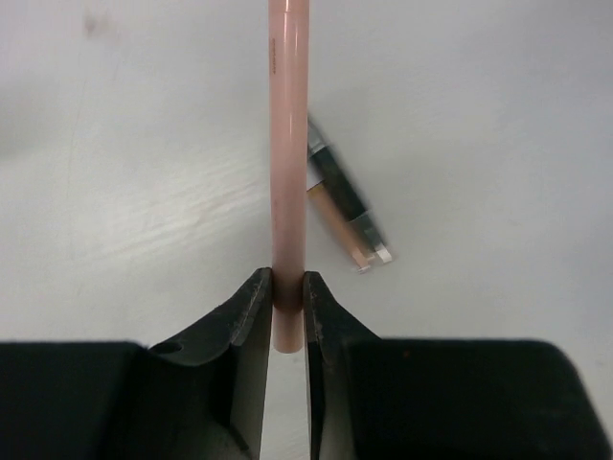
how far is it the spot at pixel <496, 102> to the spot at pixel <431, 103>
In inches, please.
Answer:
roughly 1.8 in
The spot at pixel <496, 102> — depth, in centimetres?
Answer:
Somewhere near 25.3 cm.
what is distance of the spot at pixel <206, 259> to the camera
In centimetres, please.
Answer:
Maybe 23.8 cm.
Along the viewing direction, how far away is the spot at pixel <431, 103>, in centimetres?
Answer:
Looks like 24.8 cm.
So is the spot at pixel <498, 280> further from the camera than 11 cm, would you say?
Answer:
yes
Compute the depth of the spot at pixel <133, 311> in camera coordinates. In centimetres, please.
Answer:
Somewhere near 23.5 cm.
